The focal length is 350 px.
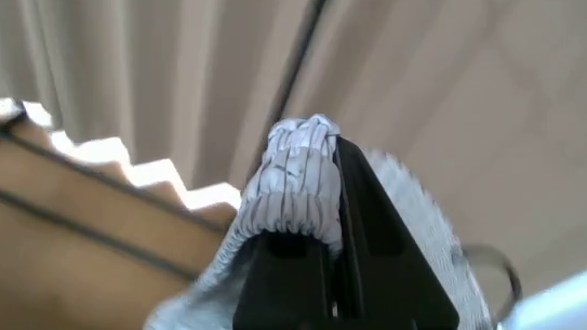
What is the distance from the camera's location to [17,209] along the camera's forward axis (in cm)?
86.3

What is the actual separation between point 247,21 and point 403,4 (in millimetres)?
310

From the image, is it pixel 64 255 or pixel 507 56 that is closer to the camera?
pixel 507 56

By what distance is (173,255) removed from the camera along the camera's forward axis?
2.968ft

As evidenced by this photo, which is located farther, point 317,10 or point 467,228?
point 467,228

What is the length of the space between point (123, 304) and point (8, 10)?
2.267 feet

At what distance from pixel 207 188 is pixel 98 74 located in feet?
1.337

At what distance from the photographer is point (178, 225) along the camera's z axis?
3.137 ft

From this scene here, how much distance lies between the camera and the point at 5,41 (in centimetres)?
80.6

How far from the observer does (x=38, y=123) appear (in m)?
1.002

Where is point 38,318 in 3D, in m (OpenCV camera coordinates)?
(-0.539, 0.324, 0.750)

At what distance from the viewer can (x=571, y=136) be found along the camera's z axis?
702 millimetres

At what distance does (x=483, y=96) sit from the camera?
69.6 centimetres

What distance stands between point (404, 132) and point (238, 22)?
0.434 m

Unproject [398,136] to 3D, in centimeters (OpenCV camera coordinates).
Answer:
(24.2, -6.5, 81.2)

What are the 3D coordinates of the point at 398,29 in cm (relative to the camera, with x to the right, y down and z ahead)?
(19.4, -25.0, 64.7)

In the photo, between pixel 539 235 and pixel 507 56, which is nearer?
pixel 507 56

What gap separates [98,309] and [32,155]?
0.466 meters

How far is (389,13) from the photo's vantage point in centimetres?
63.2

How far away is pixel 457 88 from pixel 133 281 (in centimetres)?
84.0

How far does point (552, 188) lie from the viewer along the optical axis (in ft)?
2.606
